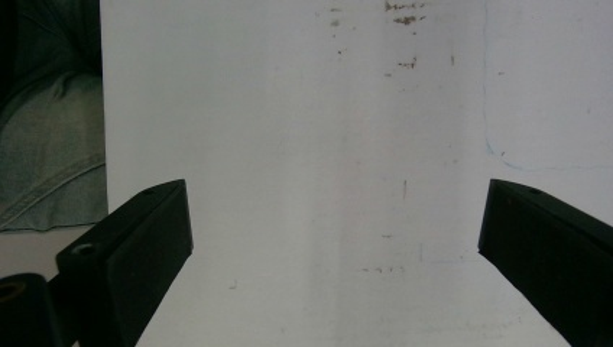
Operator: Can you tell how far the spot at (294, 86) is from the camera? Answer in centimeters.
Robot: Approximately 24.5 centimetres.
Operator: Is the spot at (20, 44) nearer to the camera than the spot at (347, 253), or the other way round?
Robot: The spot at (347, 253).
Operator: Range to the spot at (553, 308)? Answer in centimeters.
Robot: Approximately 7.0 centimetres.
Operator: Report the point-to-point distance between the spot at (553, 308) and the spot at (227, 226). Answer in centimeters.
Robot: Approximately 21.6 centimetres.
Operator: the depth at the spot at (443, 291)? Answer in centimeters.
Robot: Approximately 25.0 centimetres.
Operator: From where this photo was taken, how far away is the spot at (227, 226)? Answer in centimeters.
Robot: Approximately 25.0 centimetres.
Operator: Give me the depth of the spot at (210, 240). Answer in centimeters.
Robot: Approximately 25.1 centimetres.
